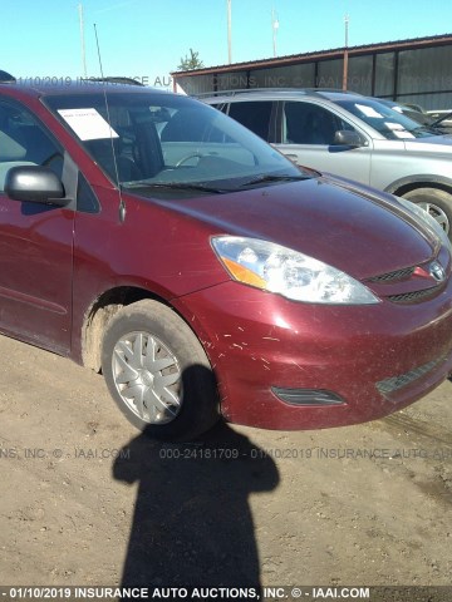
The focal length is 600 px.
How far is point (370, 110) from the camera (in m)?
6.76
